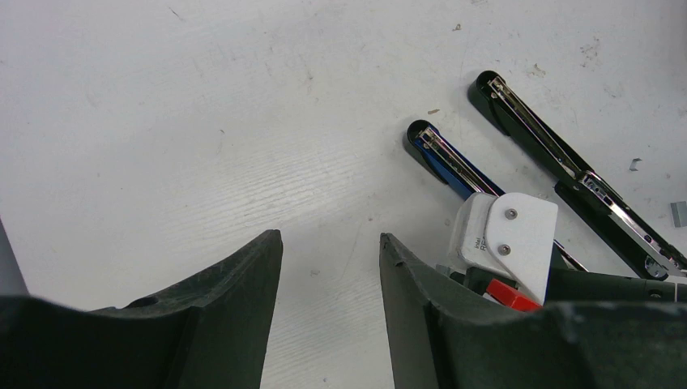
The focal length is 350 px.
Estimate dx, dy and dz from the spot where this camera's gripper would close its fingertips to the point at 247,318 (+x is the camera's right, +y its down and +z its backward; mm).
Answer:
(-21, 16, 53)

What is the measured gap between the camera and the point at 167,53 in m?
0.316

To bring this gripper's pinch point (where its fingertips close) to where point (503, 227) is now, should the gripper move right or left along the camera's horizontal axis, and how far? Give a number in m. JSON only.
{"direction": "right", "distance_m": 0.086}

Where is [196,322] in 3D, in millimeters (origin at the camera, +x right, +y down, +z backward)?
(-26, 22, -64)

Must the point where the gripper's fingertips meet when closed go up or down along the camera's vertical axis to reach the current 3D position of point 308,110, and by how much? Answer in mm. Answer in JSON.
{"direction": "up", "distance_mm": 100}

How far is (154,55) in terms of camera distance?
0.315 m

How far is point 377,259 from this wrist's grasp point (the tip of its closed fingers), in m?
0.191

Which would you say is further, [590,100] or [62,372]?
[590,100]

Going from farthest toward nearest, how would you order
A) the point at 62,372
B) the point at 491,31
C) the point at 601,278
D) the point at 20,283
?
the point at 491,31 → the point at 20,283 → the point at 601,278 → the point at 62,372

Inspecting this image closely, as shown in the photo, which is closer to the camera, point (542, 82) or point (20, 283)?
point (20, 283)

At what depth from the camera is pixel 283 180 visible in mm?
324

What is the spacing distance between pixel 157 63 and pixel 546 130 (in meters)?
0.368

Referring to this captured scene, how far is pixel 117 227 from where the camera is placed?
0.303 m

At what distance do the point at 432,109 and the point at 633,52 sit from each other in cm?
24.4

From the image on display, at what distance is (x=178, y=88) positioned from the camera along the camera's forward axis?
316mm

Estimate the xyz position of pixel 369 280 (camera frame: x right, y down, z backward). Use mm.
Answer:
(27, 77, -330)

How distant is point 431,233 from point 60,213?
1.091 ft

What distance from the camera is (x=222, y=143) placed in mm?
319

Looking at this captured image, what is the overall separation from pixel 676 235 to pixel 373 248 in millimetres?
335

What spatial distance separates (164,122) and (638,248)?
0.475 m

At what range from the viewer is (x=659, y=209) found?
1.230ft

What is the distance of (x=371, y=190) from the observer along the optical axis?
335 mm

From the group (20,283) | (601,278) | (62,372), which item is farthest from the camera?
(20,283)

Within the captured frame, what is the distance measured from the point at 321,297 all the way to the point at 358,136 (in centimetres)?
15.5

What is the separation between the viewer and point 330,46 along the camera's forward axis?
337 millimetres

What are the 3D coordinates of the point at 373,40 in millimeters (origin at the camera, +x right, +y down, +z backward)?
(32, -155, -343)

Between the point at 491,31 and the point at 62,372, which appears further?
the point at 491,31
